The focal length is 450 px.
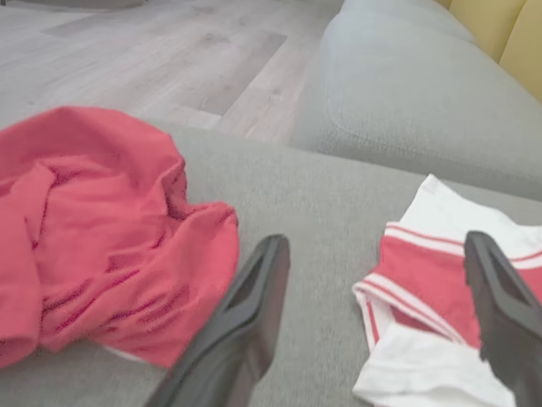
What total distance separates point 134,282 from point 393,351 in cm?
13.7

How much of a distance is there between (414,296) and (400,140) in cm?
40.7

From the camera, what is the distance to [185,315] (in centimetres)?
23.5

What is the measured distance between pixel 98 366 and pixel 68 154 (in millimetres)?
148

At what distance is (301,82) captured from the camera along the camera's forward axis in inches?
72.70

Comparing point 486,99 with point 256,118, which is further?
point 256,118

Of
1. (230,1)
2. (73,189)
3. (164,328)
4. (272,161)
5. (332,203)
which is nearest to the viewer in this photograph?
(164,328)

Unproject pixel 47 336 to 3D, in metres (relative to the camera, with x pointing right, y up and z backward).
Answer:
(-0.097, -0.059, -0.221)

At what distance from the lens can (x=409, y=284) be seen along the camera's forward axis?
0.919 ft

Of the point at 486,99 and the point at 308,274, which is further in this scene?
the point at 486,99

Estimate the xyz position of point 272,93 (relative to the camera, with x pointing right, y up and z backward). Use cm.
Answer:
(1.2, 40.3, -167.5)

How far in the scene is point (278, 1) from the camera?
10.678 feet

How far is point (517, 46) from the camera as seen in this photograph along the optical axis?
1383mm

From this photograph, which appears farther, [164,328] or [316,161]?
[316,161]

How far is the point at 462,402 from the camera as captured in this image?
208 millimetres

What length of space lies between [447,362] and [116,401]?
163 millimetres

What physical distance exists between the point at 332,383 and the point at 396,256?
4.35 inches

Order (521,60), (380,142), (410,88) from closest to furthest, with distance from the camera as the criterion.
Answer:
(380,142)
(410,88)
(521,60)

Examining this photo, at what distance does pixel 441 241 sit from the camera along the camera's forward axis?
1.058ft

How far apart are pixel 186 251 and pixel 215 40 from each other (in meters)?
1.976

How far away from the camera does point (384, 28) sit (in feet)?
3.881

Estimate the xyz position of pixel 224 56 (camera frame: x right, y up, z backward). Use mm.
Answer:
(-182, 608, -1929)

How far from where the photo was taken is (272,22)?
265.8 centimetres
